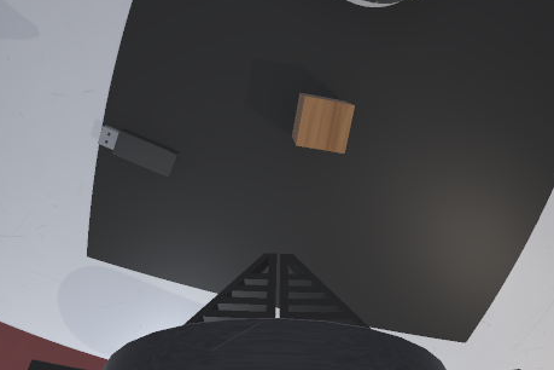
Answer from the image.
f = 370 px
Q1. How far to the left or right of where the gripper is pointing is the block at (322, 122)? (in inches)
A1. For the block at (322, 122): 0.9 inches right.

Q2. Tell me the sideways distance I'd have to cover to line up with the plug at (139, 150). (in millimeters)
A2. That's 87 millimeters left.

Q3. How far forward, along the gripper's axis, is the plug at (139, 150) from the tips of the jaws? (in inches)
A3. I'd say 4.1 inches.

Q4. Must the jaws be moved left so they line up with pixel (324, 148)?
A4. No.

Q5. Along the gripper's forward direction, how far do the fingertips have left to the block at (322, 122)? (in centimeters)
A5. 9.6 centimeters in the pointing direction.

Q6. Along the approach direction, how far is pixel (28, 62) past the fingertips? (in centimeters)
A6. 12.4 centimeters from the fingertips.

